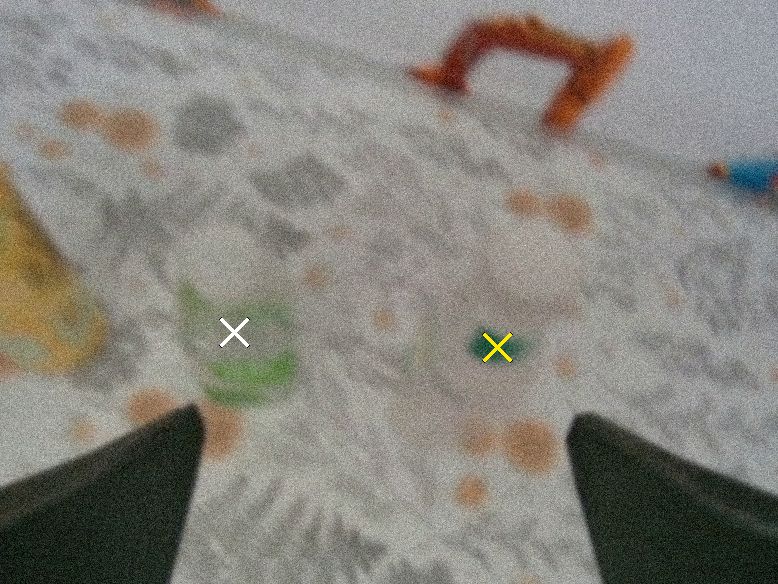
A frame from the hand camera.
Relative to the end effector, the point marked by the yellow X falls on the right.
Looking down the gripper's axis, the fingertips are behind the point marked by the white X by 105mm.
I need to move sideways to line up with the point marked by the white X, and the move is 74mm to the left.
